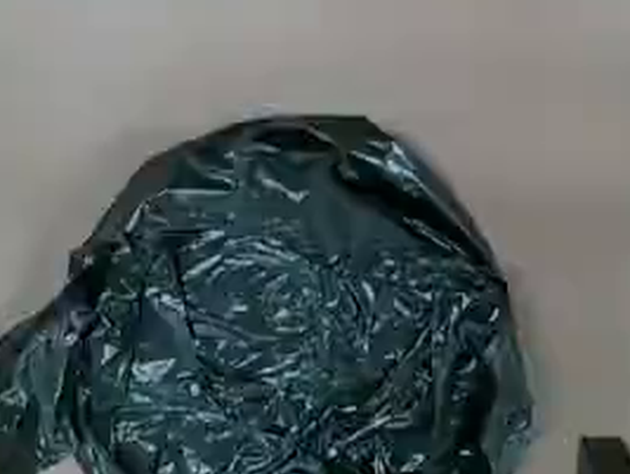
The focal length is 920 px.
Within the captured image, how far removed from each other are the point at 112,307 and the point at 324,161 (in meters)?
0.184

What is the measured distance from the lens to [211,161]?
1.796 ft

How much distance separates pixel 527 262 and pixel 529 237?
0.018 m

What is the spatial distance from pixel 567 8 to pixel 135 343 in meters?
0.371

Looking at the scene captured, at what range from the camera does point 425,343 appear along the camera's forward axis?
63.4 cm

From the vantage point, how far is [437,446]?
64.8cm

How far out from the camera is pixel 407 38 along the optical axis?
587 mm

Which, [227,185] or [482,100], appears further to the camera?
[482,100]

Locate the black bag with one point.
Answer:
[274, 380]

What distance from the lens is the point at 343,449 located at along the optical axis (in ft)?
2.179

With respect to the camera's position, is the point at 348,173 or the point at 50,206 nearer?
the point at 348,173

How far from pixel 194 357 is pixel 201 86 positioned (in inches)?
7.50

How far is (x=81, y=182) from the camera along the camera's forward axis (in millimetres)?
634

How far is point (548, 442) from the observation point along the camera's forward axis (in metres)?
0.660

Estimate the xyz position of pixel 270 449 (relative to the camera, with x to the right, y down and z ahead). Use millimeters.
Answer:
(-31, 149, 668)

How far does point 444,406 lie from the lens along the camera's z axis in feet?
2.103

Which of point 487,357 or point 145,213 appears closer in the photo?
point 145,213

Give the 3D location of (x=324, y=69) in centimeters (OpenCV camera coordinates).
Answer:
(0.7, -11.1, 59.7)
